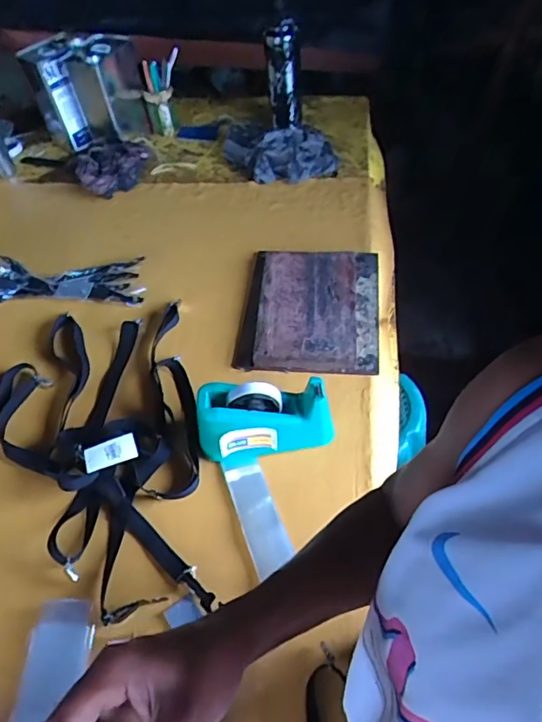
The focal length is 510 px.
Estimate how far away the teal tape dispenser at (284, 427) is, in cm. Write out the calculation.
Endpoints: (197, 426), (329, 405)
Actual size ≈ 20.1 cm
Apparent size = √((329 - 197)² + (426 - 405)²) = 134 px
Depth = focal length × actual size / apparent size = 510 × 20.1 / 134 = 76.5 cm
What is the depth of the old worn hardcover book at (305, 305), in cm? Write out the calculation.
Endpoints: (239, 326), (379, 325)
Actual size ≈ 26.1 cm
Apparent size = √((379 - 239)² + (326 - 325)²) = 140 px
Depth = focal length × actual size / apparent size = 510 × 26.1 / 140 = 95.1 cm
